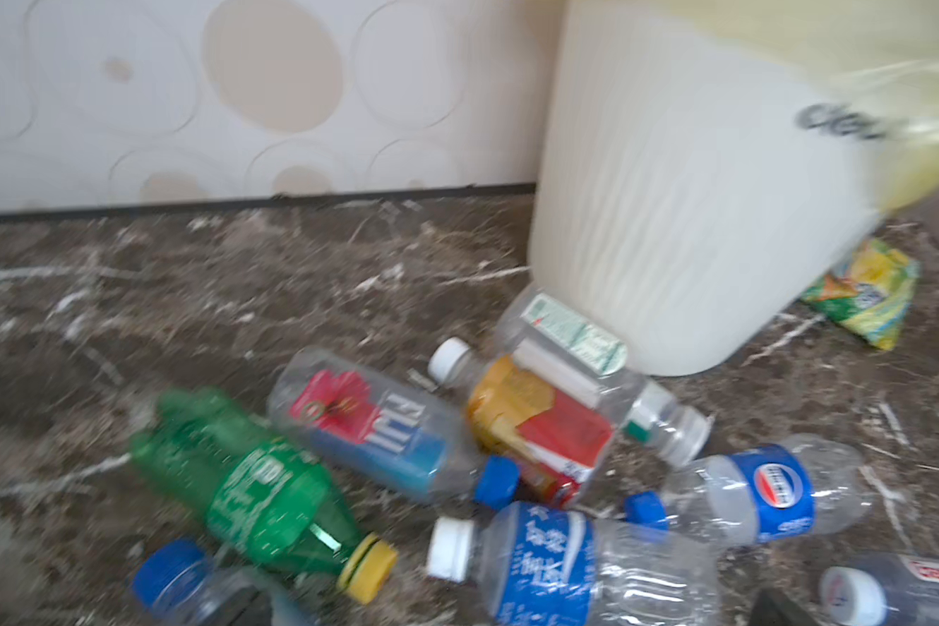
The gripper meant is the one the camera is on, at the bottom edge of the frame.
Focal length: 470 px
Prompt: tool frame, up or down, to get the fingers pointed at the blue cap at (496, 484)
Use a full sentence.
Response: To aim directly at the blue cap at (496, 484), the end effector must shift, in its own frame, down.

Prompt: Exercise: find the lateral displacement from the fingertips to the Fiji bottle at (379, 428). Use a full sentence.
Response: The side-to-side move that centers the gripper on the Fiji bottle at (379, 428) is 2.9 in to the left.

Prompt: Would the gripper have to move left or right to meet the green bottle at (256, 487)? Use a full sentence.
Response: To center on the green bottle at (256, 487), the arm must translate left.

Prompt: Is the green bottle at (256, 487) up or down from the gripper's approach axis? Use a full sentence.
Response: In the gripper frame, pointing straight at the green bottle at (256, 487) requires the gripper to move down.

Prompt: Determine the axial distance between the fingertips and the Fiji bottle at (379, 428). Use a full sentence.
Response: Looking down the gripper's axis, the fingertips are behind the Fiji bottle at (379, 428) by 6.9 in.

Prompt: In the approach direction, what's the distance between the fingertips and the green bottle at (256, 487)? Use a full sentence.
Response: The forward offset of the green bottle at (256, 487) from the gripper's fingertips along the gripper's axis is 5.4 in.

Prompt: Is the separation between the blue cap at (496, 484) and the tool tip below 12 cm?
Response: no

